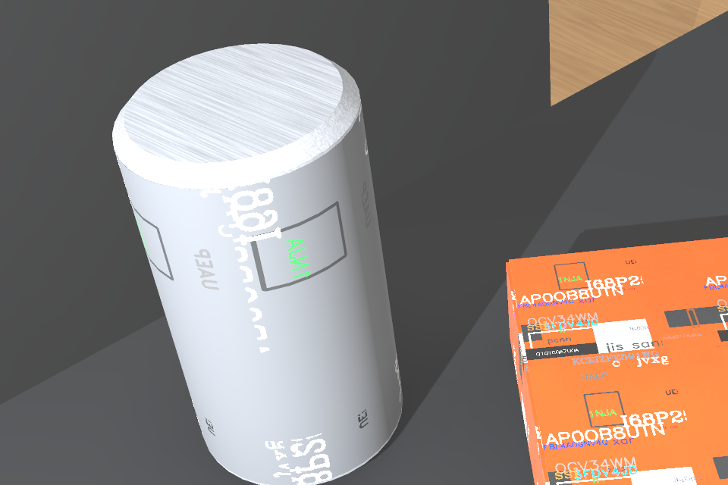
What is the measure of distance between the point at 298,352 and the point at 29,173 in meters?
0.48

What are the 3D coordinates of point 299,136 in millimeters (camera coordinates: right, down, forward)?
(-16, -26, 279)

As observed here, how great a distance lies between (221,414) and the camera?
0.33 metres

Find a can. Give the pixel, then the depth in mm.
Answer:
[267, 257], 288 mm

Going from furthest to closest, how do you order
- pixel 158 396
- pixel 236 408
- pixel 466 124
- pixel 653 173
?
1. pixel 466 124
2. pixel 653 173
3. pixel 158 396
4. pixel 236 408

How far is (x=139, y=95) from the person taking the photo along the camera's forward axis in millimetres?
304

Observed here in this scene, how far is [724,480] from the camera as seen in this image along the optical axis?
0.951ft

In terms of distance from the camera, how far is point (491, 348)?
386 millimetres

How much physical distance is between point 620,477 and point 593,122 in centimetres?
22.4

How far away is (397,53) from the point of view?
0.88 meters

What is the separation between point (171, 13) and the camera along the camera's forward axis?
745 millimetres

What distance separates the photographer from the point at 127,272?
0.82 meters

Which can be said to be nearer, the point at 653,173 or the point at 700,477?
the point at 700,477

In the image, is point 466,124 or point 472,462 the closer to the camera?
point 472,462

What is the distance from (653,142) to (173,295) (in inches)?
9.49

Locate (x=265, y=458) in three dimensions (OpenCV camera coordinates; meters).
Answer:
(-0.029, 0.064, 0.338)

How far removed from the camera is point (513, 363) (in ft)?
1.25

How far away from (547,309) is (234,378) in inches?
3.88
